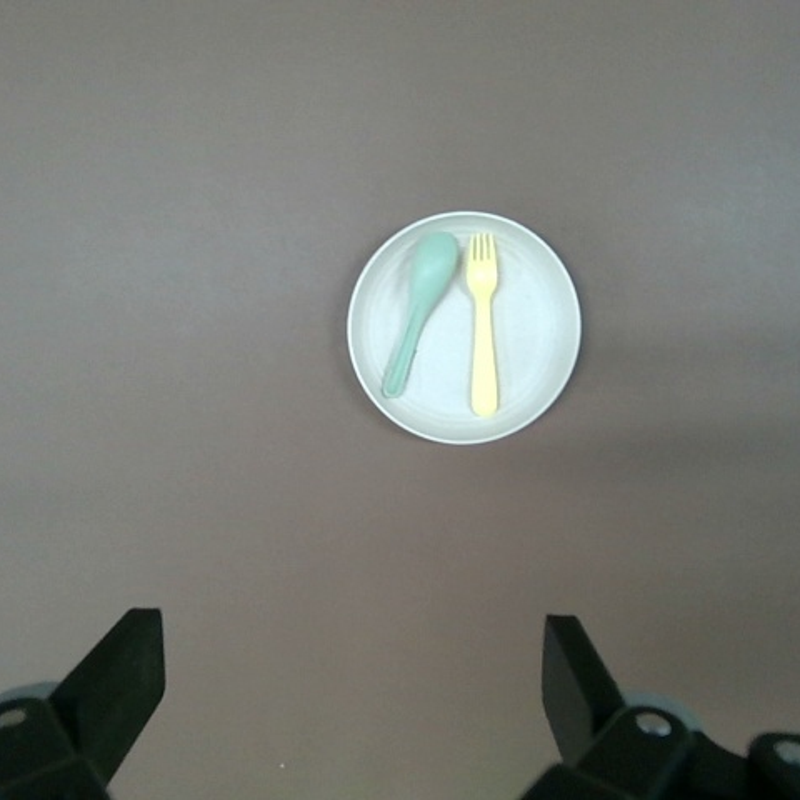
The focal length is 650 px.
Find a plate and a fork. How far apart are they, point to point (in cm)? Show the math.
Plate: pixel (540, 334), depth ≈ 57.3 cm
Fork: pixel (485, 325), depth ≈ 56.9 cm
Gap in the image plane ≈ 5.0 cm
Depth gap = 57.3 - 56.9 = 0.4 cm
Distance = sqrt(gap in the image plane^2 + depth gap^2) = sqrt(5.0^2 + 0.4^2) = 5.0 cm
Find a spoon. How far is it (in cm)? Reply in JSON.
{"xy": [415, 315], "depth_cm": 57.0}
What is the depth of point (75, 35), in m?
0.55
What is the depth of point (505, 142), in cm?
54.9
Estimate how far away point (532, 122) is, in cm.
54.5
